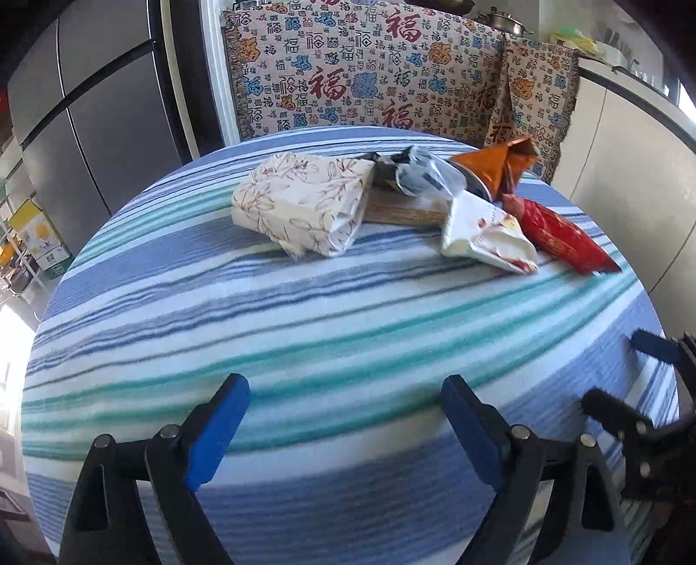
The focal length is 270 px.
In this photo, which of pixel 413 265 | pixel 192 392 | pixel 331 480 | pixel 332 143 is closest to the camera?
pixel 331 480

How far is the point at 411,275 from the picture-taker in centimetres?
16.6

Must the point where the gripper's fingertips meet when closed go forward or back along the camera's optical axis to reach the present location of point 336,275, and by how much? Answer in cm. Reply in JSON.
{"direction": "forward", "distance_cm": 3.6}

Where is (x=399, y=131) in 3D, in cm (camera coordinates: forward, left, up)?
(35.8, -9.1, 26.7)

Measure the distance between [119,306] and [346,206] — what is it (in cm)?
18.3

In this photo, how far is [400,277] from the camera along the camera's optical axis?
165 mm

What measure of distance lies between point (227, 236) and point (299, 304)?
95mm

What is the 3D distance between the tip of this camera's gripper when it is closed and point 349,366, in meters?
0.004

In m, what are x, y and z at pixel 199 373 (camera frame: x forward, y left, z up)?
(0.124, 0.076, -0.039)

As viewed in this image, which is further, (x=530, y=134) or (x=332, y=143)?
(x=530, y=134)

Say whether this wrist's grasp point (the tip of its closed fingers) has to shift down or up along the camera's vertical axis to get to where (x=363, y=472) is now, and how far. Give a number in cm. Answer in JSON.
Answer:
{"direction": "down", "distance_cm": 3.9}

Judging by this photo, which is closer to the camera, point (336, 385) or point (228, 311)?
point (336, 385)

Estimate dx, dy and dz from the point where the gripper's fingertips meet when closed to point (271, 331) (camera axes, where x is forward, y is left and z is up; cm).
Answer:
(1.1, 3.9, 1.7)

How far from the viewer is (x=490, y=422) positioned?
2.92 inches

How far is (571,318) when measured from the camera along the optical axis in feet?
0.467

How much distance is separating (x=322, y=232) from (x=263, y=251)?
0.178 ft

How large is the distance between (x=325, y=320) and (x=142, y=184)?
102.9cm

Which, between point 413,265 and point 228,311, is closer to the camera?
point 228,311

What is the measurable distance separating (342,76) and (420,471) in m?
0.949

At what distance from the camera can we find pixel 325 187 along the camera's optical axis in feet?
0.511

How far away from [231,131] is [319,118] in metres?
0.296

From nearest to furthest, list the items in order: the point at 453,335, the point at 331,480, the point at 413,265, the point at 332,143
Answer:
the point at 331,480, the point at 453,335, the point at 413,265, the point at 332,143

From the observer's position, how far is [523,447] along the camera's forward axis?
0.190ft

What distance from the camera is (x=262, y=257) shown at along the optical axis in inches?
6.97

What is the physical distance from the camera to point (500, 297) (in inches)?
6.11

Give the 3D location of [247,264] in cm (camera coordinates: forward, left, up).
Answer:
(17.3, 6.5, 2.4)

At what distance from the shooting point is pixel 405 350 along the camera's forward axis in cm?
13.4
